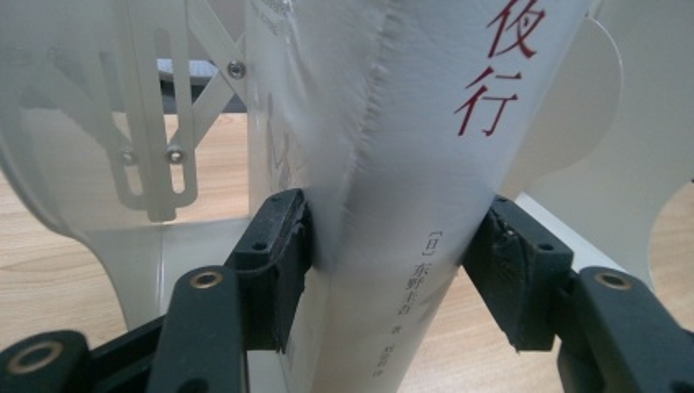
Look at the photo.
Q1. Checking: how far is the upright white book located at (410,164) from my camera right now?
[1] 144 millimetres
[2] 67 millimetres
A1. 2

Q2. At what distance from the camera does the surface at (570,121) appear?
[1] 190 millimetres
[2] 403 millimetres
A2. 1

Q3. Given the surface at (390,212) and the surface at (20,308), return the one farther from the camera.
[1] the surface at (20,308)
[2] the surface at (390,212)
A3. 1

Q4. depth from camera for the surface at (213,169)
[1] 574 millimetres
[2] 282 millimetres
A4. 2

Q5. Estimate how far from the lens the surface at (423,144) is.
[1] 65 millimetres
[2] 113 millimetres
A5. 1

Q6. Find which of the surface at (465,334) and the surface at (100,343) lies farther from the camera.
[1] the surface at (100,343)
[2] the surface at (465,334)
A6. 2

